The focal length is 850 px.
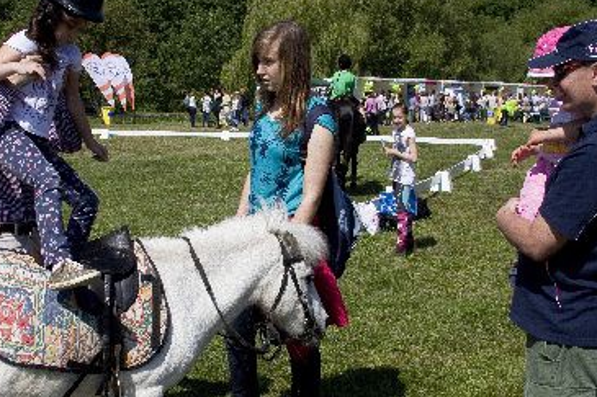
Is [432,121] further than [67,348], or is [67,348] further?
[432,121]

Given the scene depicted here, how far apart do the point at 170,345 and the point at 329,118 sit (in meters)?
1.69

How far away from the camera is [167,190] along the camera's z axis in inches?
703

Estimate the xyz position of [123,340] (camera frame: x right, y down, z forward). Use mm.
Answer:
(-936, 762, 4449)

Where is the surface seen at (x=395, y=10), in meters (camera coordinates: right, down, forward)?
(7.71, -15.18, 70.10)

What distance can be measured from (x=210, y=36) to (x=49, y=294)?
56881 millimetres

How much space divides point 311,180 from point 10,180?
1757mm

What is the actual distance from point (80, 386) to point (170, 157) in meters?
21.1

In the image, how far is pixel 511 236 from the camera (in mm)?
3942

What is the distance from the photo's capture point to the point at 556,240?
377 cm

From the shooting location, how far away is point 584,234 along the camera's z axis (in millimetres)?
3853

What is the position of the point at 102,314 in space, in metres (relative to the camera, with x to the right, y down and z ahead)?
(-1.04, 0.62, 4.42)

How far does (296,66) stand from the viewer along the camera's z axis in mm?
5109

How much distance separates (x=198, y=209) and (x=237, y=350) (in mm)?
9478

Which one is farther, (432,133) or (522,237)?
(432,133)

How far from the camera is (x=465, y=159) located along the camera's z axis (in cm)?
2502

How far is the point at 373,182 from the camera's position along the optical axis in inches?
783

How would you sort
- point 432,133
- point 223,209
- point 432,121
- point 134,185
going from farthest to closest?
point 432,121 → point 432,133 → point 134,185 → point 223,209

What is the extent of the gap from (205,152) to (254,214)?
72.9 ft

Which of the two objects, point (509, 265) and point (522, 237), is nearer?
point (522, 237)

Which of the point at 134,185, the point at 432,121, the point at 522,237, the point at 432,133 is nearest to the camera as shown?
the point at 522,237

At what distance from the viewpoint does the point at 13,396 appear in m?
4.39

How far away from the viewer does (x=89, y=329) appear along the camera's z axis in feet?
14.5
